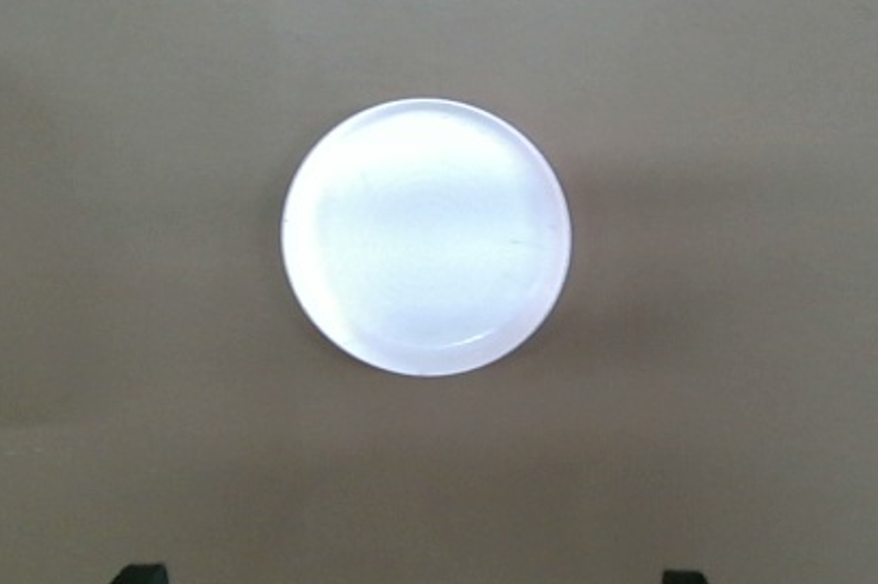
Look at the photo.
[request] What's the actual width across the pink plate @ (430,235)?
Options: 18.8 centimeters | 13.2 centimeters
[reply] 18.8 centimeters
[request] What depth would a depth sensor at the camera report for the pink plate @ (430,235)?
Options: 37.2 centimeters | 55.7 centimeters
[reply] 55.7 centimeters
